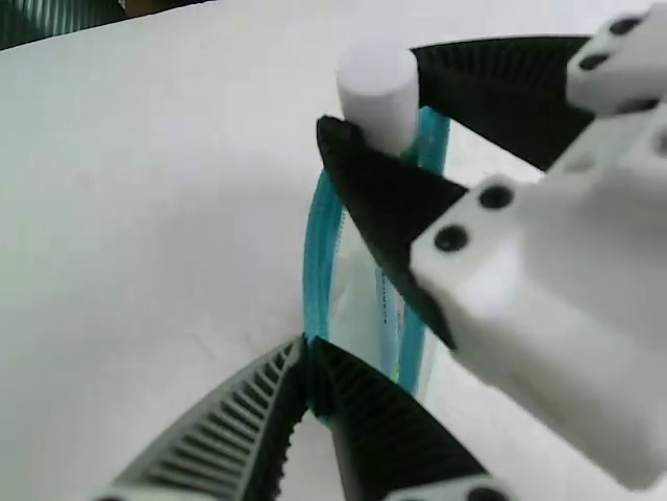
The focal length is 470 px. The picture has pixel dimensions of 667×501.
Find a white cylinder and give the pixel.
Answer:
(378, 89)

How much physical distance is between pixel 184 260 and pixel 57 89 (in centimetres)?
18.2

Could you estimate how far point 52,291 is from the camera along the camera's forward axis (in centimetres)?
34.8

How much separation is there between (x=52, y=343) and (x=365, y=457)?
0.331 metres

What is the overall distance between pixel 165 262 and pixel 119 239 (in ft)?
0.134

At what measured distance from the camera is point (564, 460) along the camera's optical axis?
0.288 meters

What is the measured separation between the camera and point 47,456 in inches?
12.97

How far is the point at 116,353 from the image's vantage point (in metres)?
0.334

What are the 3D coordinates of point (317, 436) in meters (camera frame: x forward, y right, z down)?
(0.306, -0.010, 0.119)

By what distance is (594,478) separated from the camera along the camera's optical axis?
0.284m

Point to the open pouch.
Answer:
(318, 251)

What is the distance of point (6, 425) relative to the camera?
33.5 centimetres

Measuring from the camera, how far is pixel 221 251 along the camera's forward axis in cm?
33.5

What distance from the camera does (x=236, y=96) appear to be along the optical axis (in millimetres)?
354

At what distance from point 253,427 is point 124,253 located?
11.37 inches

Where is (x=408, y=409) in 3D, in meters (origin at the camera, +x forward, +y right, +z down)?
(0.098, 0.016, 0.033)
